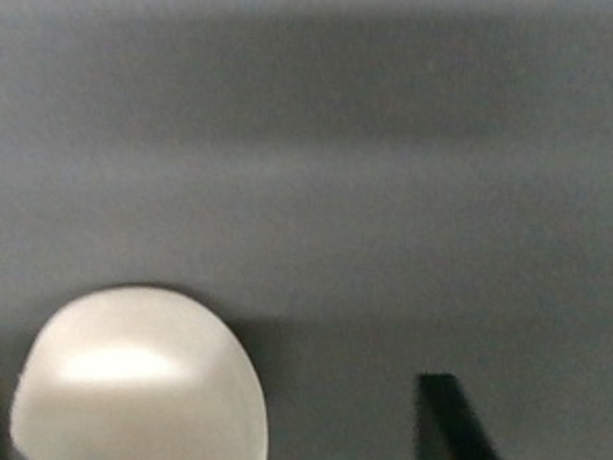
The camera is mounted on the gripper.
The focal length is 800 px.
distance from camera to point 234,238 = 6.6 inches.
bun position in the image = 145,438
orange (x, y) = No orange in this image.
